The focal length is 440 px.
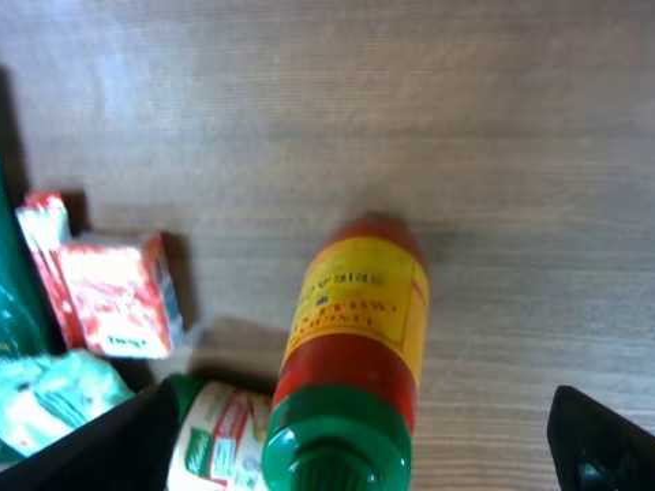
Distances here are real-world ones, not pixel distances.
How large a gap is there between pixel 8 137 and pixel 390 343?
0.258m

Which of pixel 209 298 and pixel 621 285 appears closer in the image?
pixel 621 285

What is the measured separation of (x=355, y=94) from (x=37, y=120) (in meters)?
0.182

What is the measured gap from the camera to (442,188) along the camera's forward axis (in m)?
0.236

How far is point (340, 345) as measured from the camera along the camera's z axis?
0.137 meters

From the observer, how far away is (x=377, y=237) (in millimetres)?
190

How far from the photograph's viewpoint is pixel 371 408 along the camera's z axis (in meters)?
0.119

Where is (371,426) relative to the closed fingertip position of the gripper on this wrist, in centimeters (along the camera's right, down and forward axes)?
(0.4, 1.2, 1.9)

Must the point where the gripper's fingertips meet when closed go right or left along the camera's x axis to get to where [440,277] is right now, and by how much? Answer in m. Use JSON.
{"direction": "right", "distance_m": 0.058}

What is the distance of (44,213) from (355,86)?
7.57 inches

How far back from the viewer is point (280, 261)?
26.7 cm

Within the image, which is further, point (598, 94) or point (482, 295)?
point (482, 295)

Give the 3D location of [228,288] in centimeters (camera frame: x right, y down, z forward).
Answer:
(-6.0, 2.7, 28.0)

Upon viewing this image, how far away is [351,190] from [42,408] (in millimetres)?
220

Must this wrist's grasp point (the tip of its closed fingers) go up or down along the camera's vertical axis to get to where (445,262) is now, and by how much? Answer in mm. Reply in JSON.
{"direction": "up", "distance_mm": 25}

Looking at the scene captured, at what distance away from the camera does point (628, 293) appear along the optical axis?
0.780 ft

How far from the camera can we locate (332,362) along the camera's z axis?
13.2cm

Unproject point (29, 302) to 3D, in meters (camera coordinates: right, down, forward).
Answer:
(-0.186, 0.036, 0.291)

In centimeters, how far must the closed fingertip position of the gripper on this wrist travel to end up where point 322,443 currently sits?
2.7

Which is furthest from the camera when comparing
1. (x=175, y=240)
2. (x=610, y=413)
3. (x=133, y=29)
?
(x=175, y=240)

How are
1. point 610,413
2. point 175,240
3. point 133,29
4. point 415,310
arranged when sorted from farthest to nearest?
point 175,240, point 133,29, point 415,310, point 610,413

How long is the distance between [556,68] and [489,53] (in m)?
0.033

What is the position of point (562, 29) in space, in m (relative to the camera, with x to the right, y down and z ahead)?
(0.112, -0.103, 0.200)

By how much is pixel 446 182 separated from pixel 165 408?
0.604 ft

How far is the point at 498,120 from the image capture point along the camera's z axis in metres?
0.219

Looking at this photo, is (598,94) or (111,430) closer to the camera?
(111,430)

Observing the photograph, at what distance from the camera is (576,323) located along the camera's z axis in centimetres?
24.9
